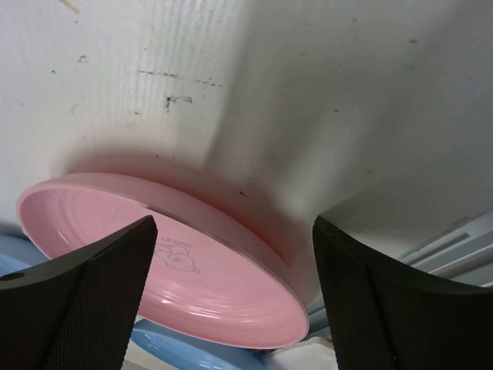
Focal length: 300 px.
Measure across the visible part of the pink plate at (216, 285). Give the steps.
True size: about 16.8 cm
Edge pixels: (30, 188), (307, 326)
Size in the image = sqrt((307 - 30)^2 + (326 - 188)^2) = 309 px
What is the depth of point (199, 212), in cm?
13.3
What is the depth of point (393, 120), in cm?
9.8
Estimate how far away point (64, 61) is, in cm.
12.0
